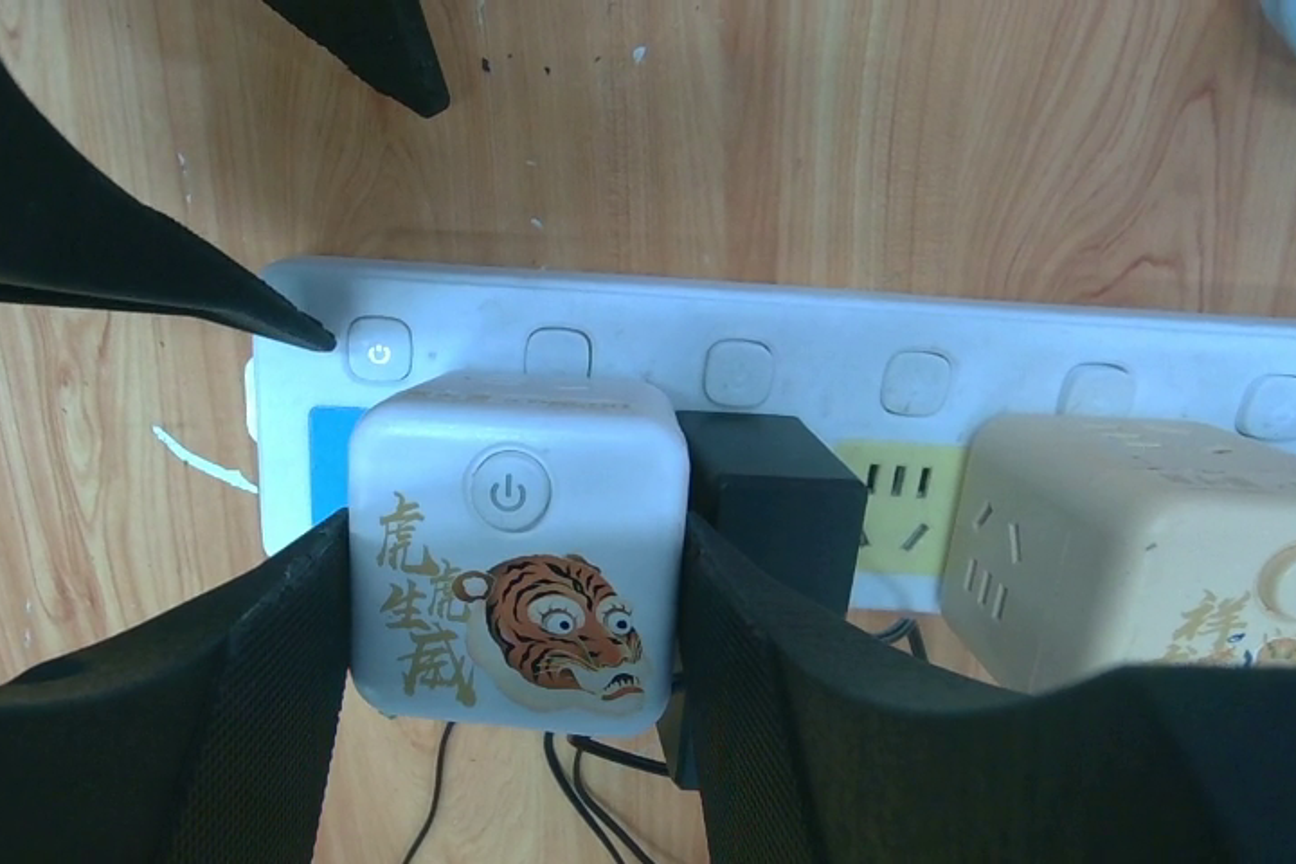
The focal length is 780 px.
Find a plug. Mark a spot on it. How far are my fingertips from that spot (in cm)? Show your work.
Where the fingertips would meet: pixel (518, 529), depth ≈ 14.9 cm
Plug: pixel (513, 540), depth ≈ 12.4 cm
Ahead = object depth - fingertip depth = 12.4 - 14.9 = -2.5 cm
Right of the fingertips ≈ 0.0 cm
Down from the fingertips ≈ -0.1 cm
Total distance = sqrt(ahead^2 + right^2 + down^2) = sqrt((-2.5)^2 + 0.0^2 + (-0.1)^2) = 2.5 cm
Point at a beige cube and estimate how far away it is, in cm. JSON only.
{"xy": [1125, 540], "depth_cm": 13.8}
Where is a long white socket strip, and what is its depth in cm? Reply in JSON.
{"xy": [801, 369], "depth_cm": 18.0}
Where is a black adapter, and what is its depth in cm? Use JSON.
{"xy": [765, 495], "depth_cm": 14.1}
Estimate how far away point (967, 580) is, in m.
0.180
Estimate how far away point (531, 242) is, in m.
0.203
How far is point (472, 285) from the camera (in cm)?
17.7
